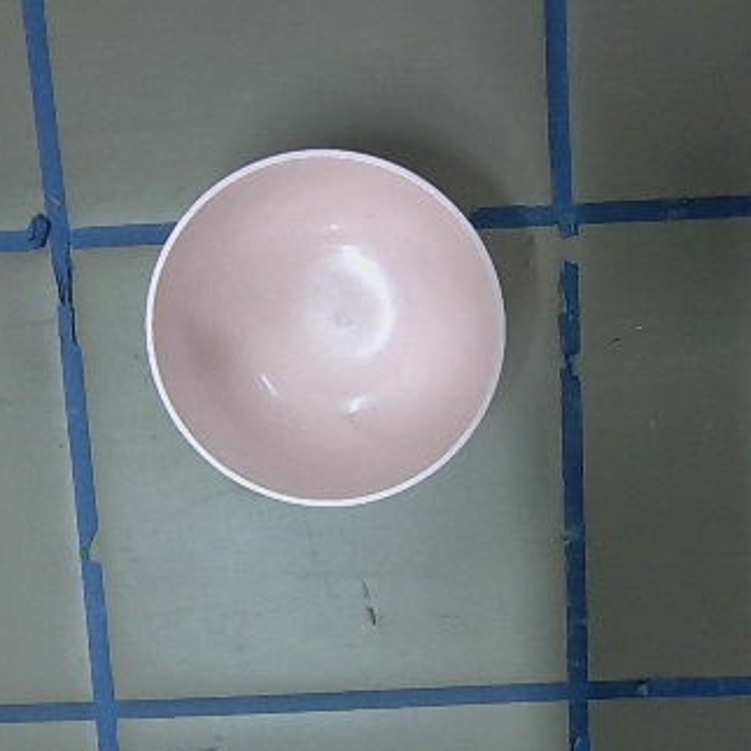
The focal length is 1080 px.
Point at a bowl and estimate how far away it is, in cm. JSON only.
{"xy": [325, 304], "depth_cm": 50.7}
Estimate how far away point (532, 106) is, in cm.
49.9
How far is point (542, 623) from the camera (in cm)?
54.0
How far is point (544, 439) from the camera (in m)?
0.525
